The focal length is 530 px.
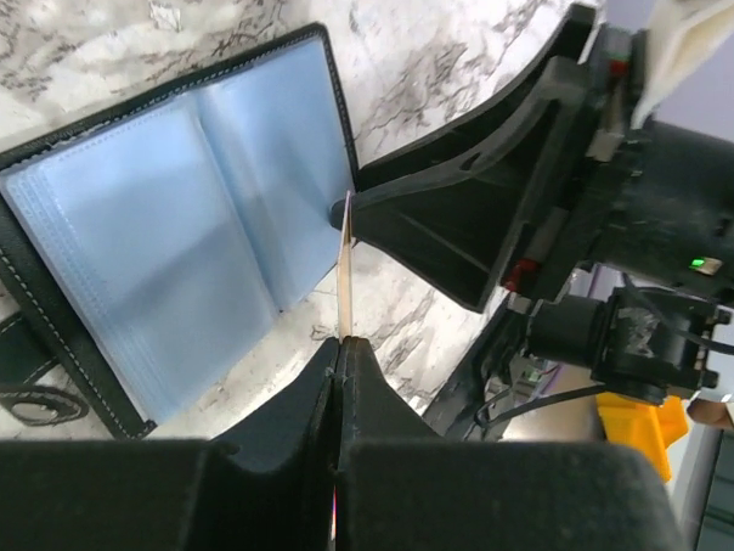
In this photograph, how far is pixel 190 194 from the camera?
0.18 m

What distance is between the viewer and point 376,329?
304mm

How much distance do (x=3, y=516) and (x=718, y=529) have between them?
2720mm

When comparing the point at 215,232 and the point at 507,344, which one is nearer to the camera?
the point at 215,232

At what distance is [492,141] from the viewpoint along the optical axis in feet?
0.59

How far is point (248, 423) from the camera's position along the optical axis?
86mm

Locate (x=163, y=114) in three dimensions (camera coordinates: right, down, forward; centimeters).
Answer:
(-6.6, -5.2, 17.0)

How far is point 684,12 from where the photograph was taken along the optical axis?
137mm

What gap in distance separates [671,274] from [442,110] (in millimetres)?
179

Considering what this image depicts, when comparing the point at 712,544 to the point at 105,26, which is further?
the point at 712,544

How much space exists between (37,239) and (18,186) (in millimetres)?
15

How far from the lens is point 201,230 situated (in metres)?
0.19

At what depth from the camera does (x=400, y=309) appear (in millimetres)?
322

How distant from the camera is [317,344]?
267 millimetres

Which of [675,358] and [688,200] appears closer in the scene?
[688,200]

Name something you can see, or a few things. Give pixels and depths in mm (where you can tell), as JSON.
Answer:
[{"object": "card holder", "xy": [176, 217], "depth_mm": 179}, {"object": "orange-yellow card", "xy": [344, 274]}]

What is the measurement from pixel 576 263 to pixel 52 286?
170 mm

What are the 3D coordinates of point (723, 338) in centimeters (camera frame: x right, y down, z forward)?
(25.0, 4.4, 36.4)
